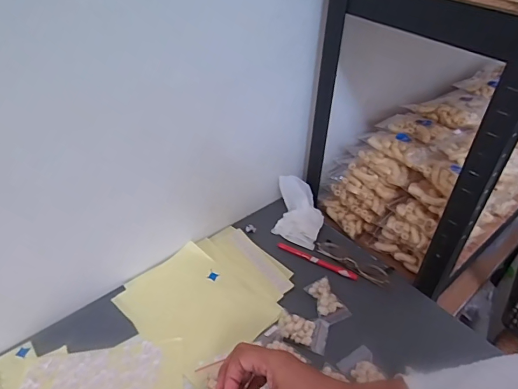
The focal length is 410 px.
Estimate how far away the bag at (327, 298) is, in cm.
62.7
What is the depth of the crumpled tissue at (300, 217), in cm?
74.8
